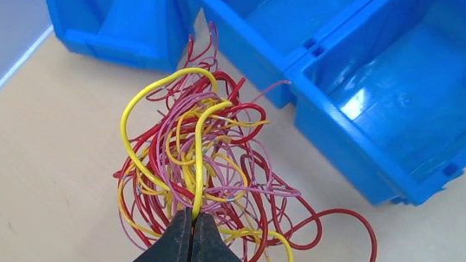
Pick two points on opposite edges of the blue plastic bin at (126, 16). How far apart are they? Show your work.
Actual size ≈ 16.6 cm
Opposite edges: (52, 19), (193, 19)
Apparent size = 193 - 52 = 141 px
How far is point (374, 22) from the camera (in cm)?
31.0
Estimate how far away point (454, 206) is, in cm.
34.6
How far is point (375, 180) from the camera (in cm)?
30.6
